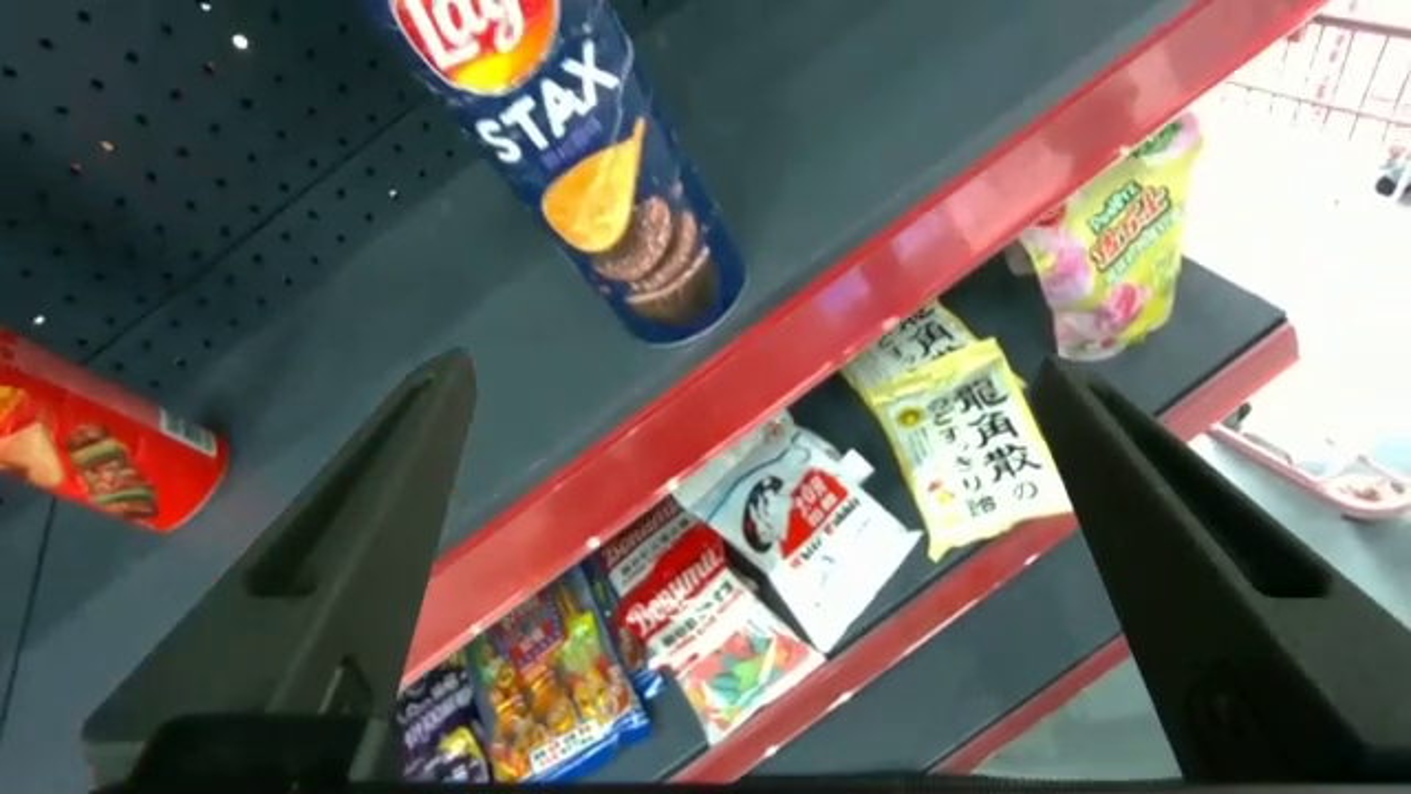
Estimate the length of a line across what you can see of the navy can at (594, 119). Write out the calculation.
True size ≈ 5.9 cm
Endpoints: (513, 186), (645, 79)
Size in pixels = sqrt((645 - 513)^2 + (186 - 79)^2) = 170 px
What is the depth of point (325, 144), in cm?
47.7
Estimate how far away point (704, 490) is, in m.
0.715
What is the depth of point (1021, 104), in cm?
31.4
